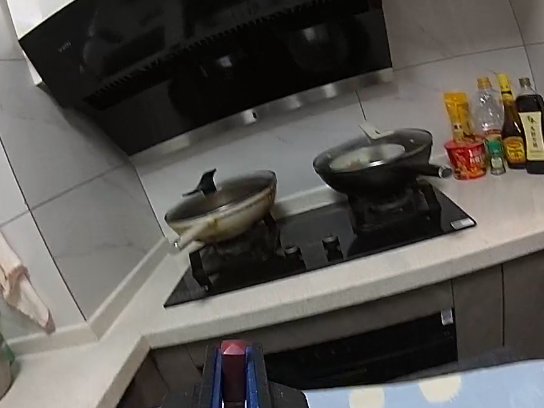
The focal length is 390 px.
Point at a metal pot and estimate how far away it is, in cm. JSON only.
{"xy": [213, 212], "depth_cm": 93.2}
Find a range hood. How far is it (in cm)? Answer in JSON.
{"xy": [251, 17], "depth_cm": 77.8}
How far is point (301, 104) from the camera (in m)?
1.095
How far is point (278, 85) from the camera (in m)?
1.040
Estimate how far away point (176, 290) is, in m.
1.004
